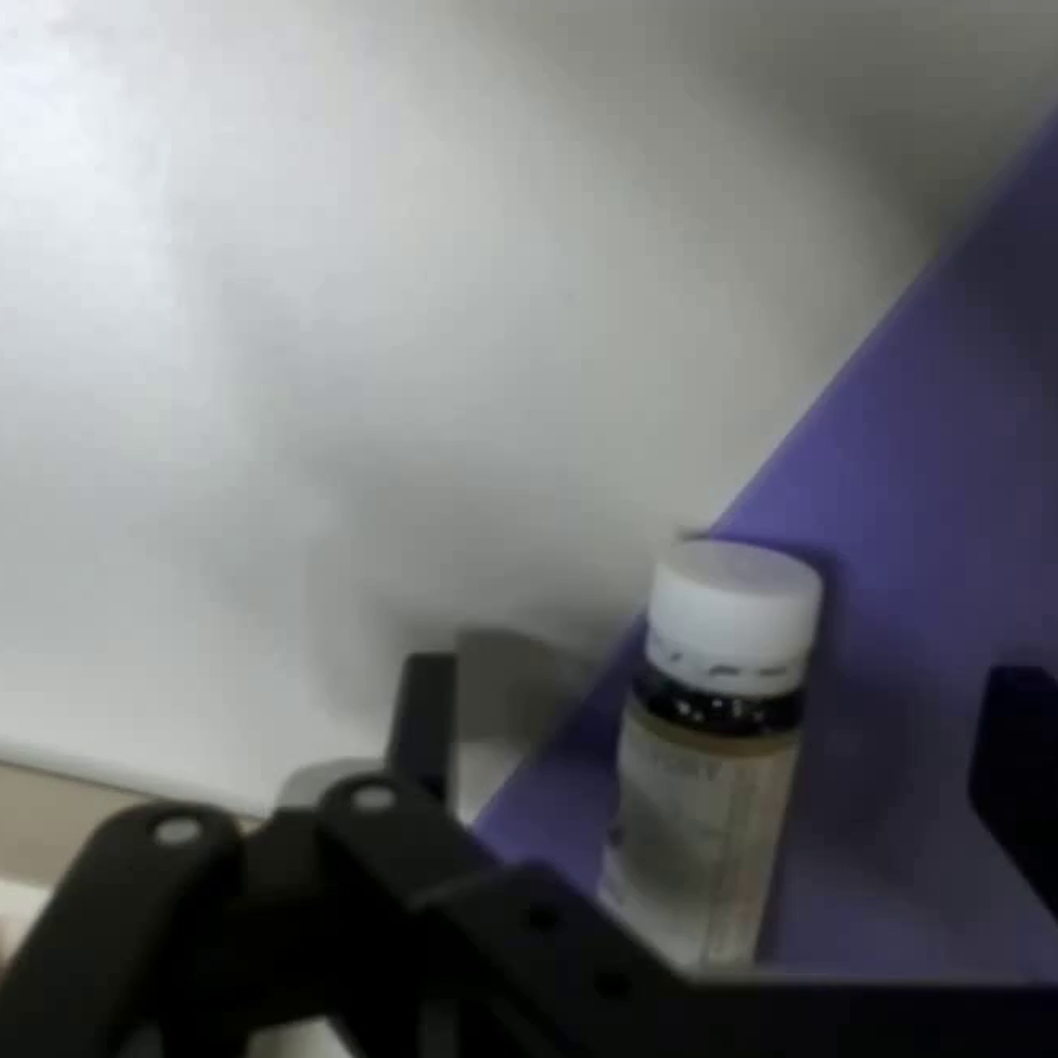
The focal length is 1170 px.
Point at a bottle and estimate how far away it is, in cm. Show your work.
Location: (714, 709)
Edges: (619, 738), (792, 771)
Size in pixels = √((792 - 619)² + (771 - 738)²) = 176 px
True size ≈ 2.3 cm
Depth = focal length · true size / size in pixels = 1170 · 2.3 / 176 = 15.3 cm
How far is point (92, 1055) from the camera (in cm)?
8.4
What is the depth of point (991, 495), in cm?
16.5
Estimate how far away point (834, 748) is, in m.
0.180
